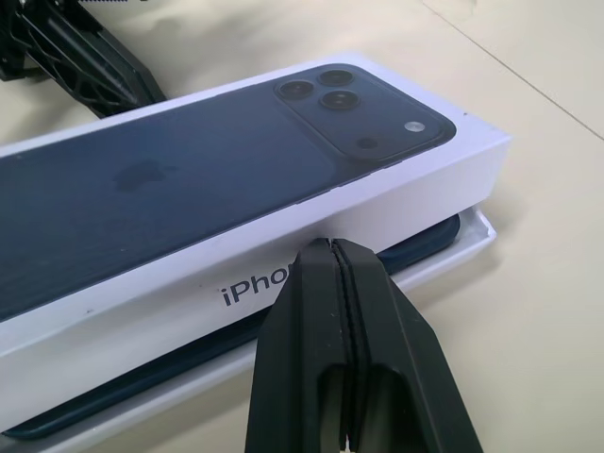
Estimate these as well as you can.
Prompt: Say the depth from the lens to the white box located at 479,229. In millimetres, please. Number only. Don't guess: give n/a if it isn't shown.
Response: 133

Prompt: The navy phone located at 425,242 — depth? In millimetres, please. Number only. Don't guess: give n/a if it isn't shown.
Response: 119

